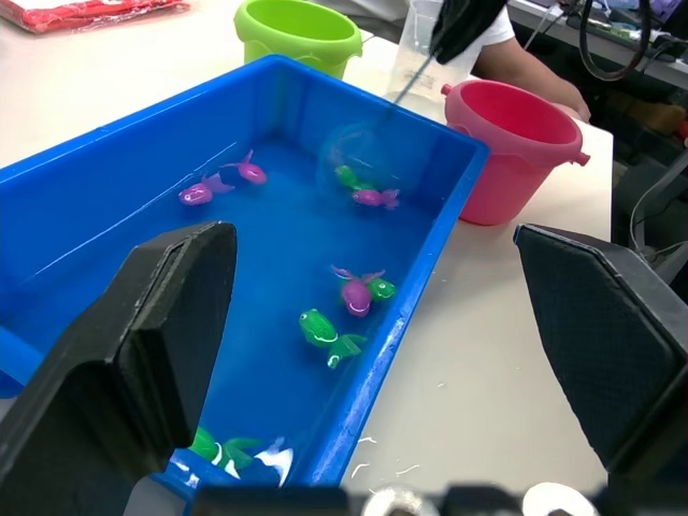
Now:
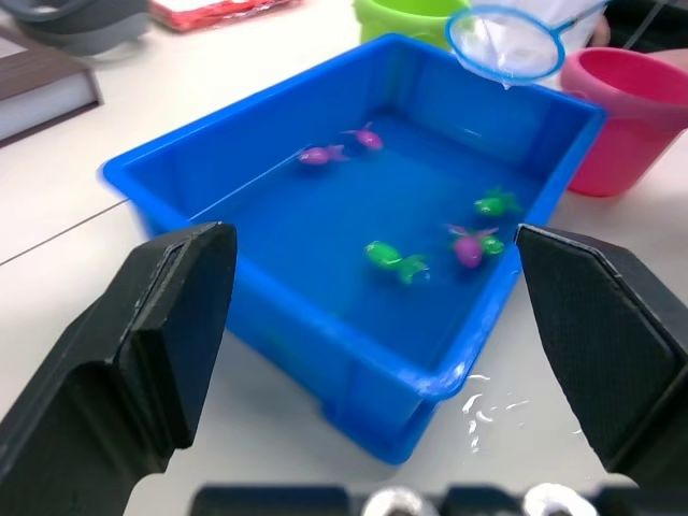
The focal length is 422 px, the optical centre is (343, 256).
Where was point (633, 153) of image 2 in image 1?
[515, 186]
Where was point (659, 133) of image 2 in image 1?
[536, 168]
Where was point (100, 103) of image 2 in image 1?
out of view
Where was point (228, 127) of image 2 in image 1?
[64, 167]
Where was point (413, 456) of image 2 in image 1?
out of view
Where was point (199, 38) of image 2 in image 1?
[60, 42]
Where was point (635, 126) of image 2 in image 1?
[515, 161]
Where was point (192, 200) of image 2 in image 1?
[20, 256]
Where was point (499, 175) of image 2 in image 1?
[390, 207]
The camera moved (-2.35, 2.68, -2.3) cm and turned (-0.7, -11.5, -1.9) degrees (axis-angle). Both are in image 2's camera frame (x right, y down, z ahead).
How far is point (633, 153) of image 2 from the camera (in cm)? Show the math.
Same point in image 1: (515, 186)
Lens distortion: too large to triangulate
Depth ≈ 32.8 cm
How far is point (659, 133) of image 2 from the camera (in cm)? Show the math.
Same point in image 1: (536, 168)
Lens distortion: too large to triangulate
Depth ≈ 31.3 cm
